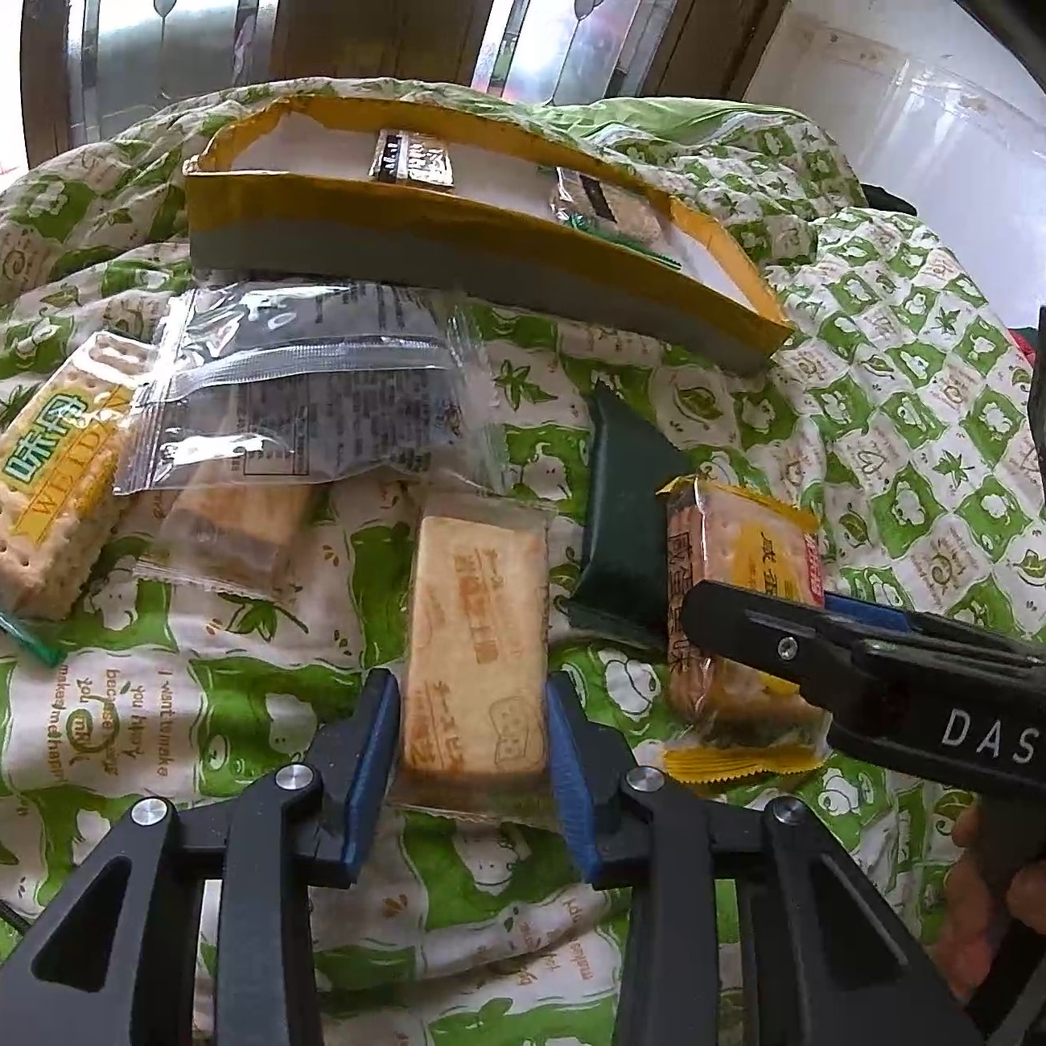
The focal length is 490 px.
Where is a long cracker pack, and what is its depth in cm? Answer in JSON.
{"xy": [479, 644], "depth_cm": 11.6}
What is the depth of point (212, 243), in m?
0.145
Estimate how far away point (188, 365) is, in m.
0.117
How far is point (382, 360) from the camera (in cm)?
12.3
